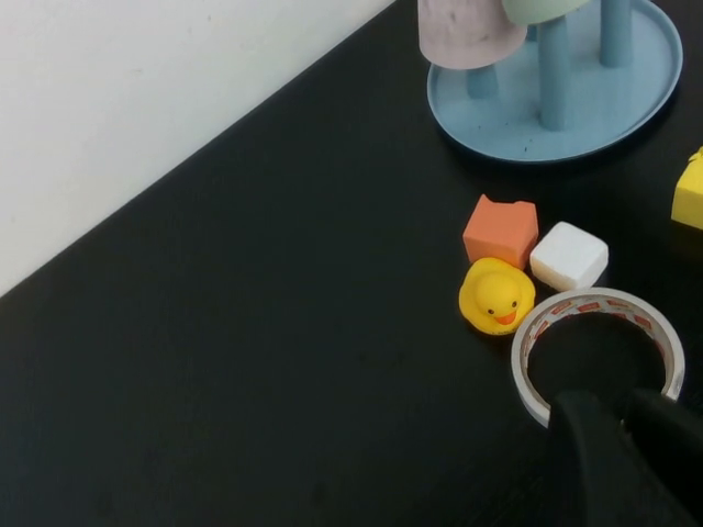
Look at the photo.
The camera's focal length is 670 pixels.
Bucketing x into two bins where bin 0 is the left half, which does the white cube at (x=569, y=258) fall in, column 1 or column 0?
Column 1
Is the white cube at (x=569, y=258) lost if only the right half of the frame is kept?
No
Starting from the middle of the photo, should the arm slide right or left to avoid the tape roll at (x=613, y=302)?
Left
